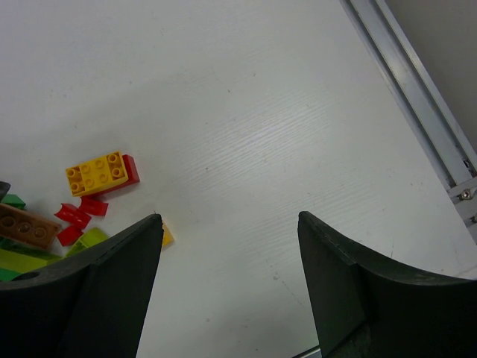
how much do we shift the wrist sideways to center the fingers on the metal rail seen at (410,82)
That's 21.8 cm to the right.
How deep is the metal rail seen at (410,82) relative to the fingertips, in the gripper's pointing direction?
Roughly 24.5 cm.
